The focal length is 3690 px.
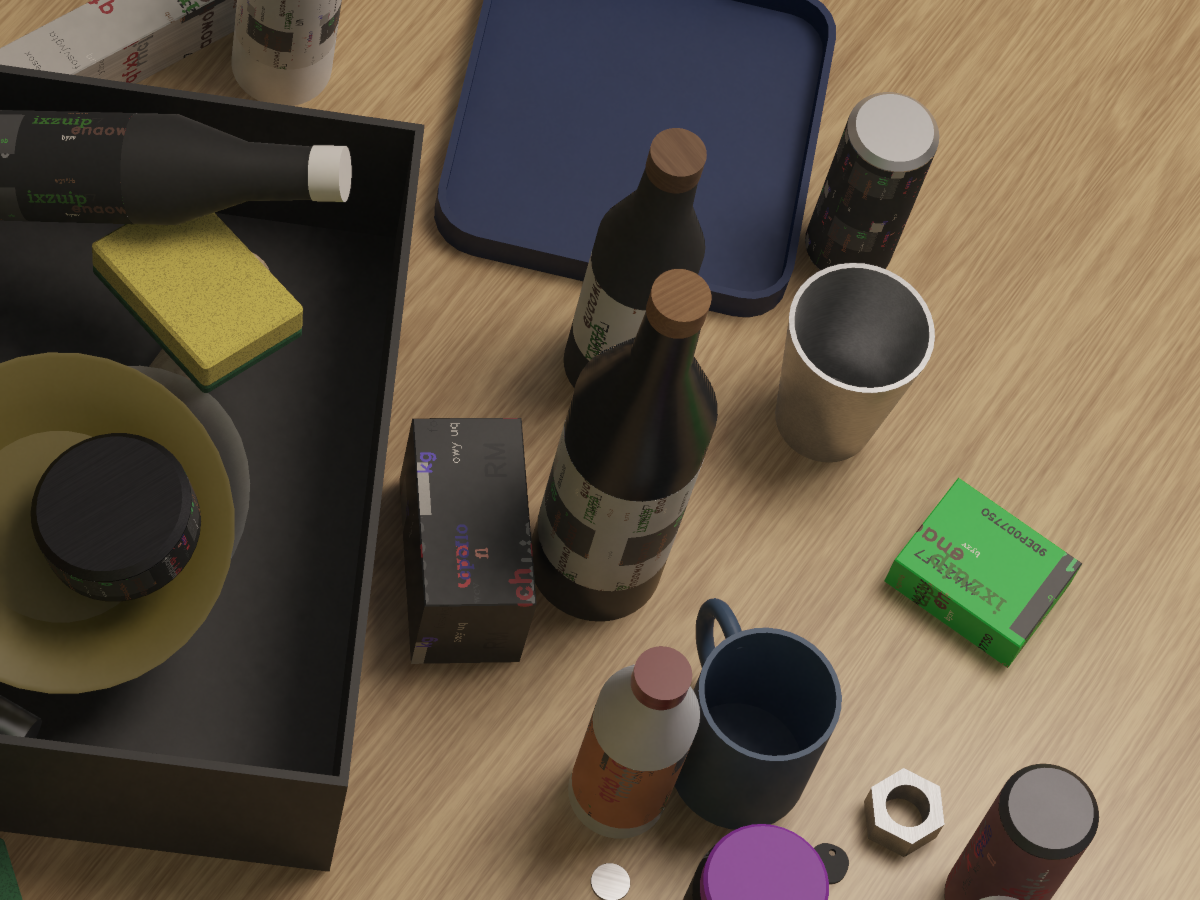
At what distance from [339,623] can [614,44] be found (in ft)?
1.398

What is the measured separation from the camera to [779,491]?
2115 mm

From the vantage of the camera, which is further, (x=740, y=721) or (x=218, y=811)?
(x=740, y=721)

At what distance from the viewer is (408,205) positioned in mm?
2027

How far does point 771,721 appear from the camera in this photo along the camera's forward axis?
6.702ft

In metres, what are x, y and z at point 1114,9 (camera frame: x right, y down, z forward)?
(0.322, -0.276, 2.307)

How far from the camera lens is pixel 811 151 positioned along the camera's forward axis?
2199 mm

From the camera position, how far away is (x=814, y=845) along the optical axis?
2.017 m

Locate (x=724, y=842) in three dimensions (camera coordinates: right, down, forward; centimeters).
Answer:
(6.4, 20.2, 190.1)

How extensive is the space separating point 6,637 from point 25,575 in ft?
0.118

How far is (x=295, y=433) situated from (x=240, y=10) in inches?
9.92

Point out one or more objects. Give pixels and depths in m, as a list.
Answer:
- tray (600, 113): 2.213 m

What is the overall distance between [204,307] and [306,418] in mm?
129

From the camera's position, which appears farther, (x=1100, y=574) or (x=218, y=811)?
(x=1100, y=574)

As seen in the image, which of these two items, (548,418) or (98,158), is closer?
(98,158)

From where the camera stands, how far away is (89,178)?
1.973m

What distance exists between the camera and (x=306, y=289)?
6.984 ft

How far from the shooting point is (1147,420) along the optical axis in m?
2.172
